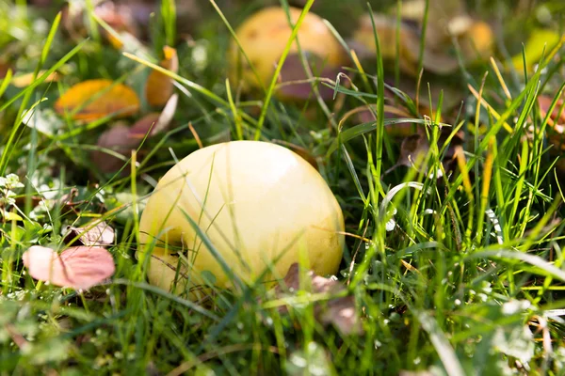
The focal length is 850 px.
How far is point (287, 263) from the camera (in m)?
0.32
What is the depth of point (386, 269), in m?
0.32
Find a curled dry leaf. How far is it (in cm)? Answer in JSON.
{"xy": [330, 307], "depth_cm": 29.3}
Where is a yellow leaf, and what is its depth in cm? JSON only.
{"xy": [98, 101], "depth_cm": 44.2}
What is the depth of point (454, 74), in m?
0.48
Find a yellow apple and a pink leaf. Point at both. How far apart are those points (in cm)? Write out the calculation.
Yellow apple: pixel (240, 218), depth ≈ 31.6 cm
Pink leaf: pixel (70, 266), depth ≈ 30.6 cm
Gap in the image plane ≈ 6.3 cm
Depth gap = 31.6 − 30.6 = 1.0 cm
Straight-line distance = √(gap in the image plane² + depth gap²) = √(6.3² + 1.0²) = 6.4 cm
